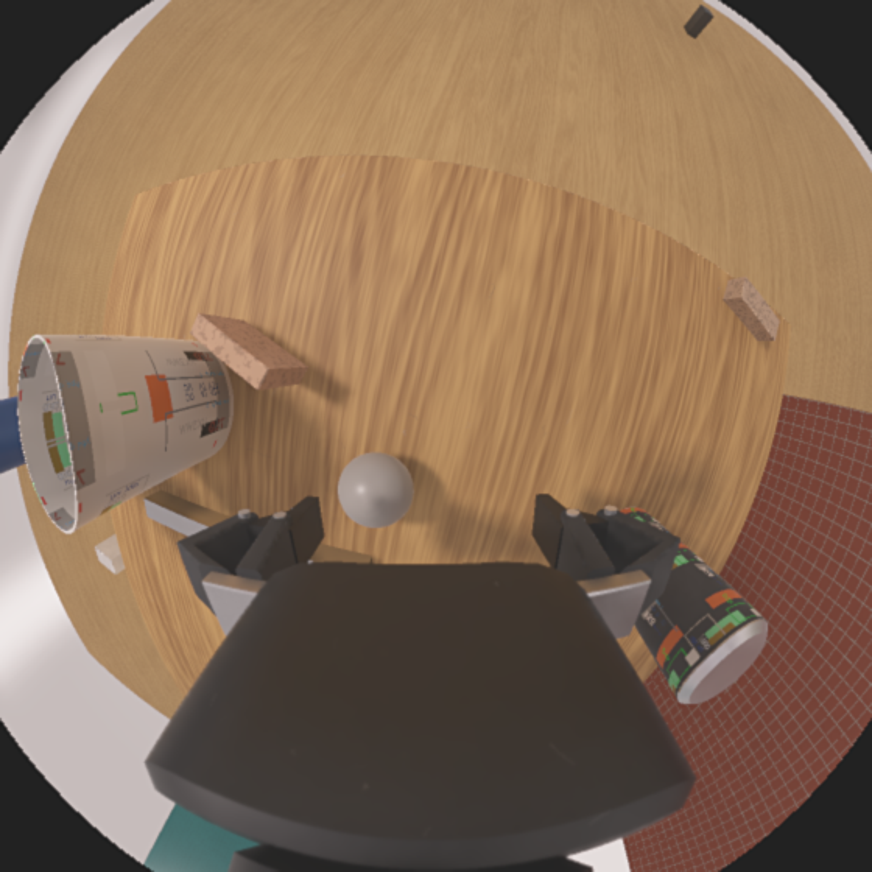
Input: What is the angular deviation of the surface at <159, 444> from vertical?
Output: 2 deg
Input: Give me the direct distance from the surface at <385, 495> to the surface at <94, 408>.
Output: 147 mm
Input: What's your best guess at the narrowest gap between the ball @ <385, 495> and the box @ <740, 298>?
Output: 260 mm
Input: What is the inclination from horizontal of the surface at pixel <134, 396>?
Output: 88 deg
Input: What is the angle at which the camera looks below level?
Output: 77 deg
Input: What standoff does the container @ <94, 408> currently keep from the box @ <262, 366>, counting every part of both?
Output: 19 mm
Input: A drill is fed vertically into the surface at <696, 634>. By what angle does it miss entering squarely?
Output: 90 deg
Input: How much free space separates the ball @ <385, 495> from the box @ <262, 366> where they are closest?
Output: 58 mm
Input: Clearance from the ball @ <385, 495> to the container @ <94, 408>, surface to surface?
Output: 94 mm
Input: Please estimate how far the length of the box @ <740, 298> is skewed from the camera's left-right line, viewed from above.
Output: 27 deg
